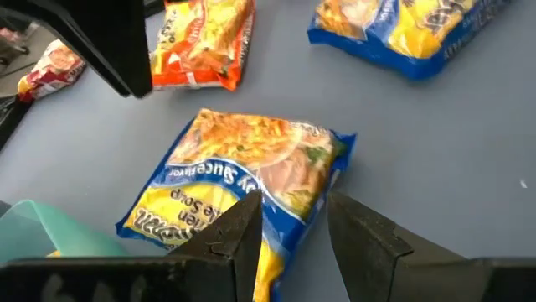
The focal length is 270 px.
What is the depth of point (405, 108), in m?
0.172
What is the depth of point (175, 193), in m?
0.175
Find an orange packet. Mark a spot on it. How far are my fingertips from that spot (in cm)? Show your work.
Where the fingertips would meet: at (295, 201), depth ≈ 11.0 cm
Orange packet: at (201, 42), depth ≈ 26.1 cm
Ahead = object depth - fingertip depth = 26.1 - 11.0 = 15.1 cm
Right of the fingertips ≈ -7.7 cm
Down from the fingertips ≈ -12.6 cm
Total distance = √(ahead² + right² + down²) = √(15.1² + (-7.7)² + (-12.6)²) = 21.1 cm
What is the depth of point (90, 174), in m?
0.284
